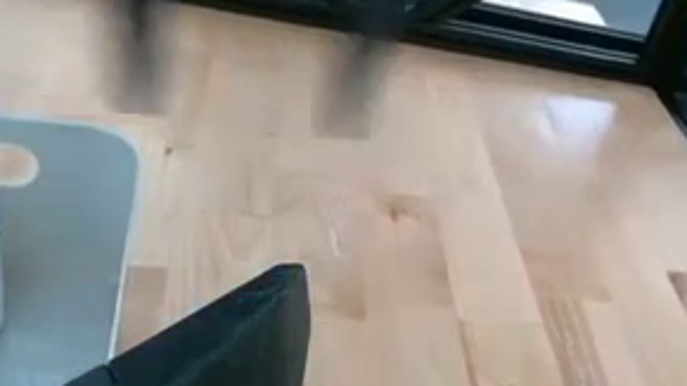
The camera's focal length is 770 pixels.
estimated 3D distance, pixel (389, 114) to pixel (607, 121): 186 millimeters
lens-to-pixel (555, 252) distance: 439 millimeters
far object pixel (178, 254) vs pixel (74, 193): Pixel (178, 254)
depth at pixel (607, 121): 584 millimeters
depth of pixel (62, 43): 516 millimeters
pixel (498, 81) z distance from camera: 598 millimeters
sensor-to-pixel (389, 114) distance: 526 millimeters
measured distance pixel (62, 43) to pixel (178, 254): 204 millimeters
